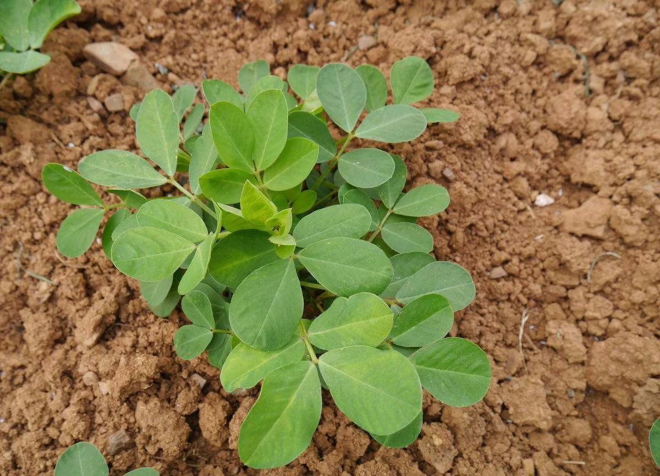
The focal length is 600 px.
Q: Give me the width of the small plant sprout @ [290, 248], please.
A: about 18.0 cm
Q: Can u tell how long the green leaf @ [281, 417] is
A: about 4.4 cm
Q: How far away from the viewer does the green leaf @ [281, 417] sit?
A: about 22.3 cm
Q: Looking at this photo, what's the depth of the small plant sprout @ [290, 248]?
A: about 24.1 cm
